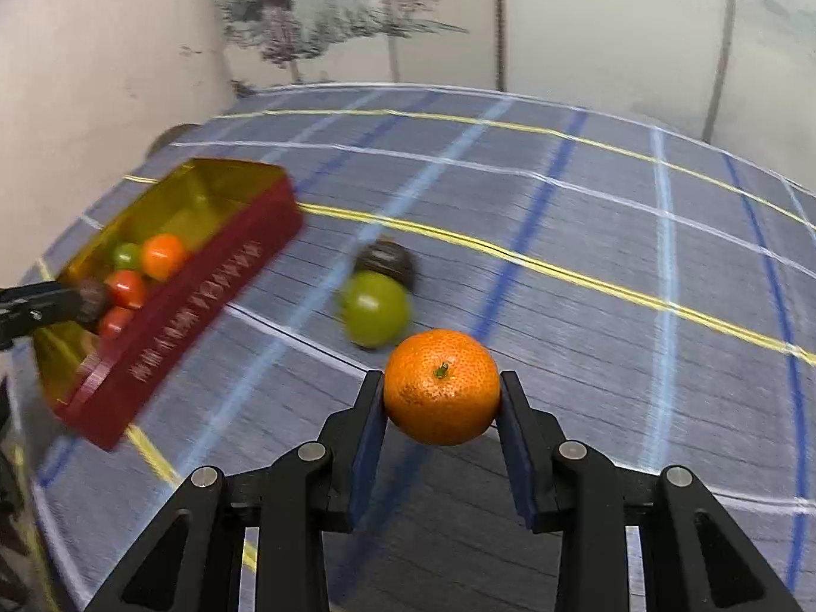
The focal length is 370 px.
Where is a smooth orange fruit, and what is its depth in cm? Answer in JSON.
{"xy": [441, 378], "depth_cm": 10.3}
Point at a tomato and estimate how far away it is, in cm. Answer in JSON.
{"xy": [130, 292], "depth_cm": 20.8}
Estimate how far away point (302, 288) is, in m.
0.226
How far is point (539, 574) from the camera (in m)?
0.107
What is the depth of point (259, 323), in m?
0.207
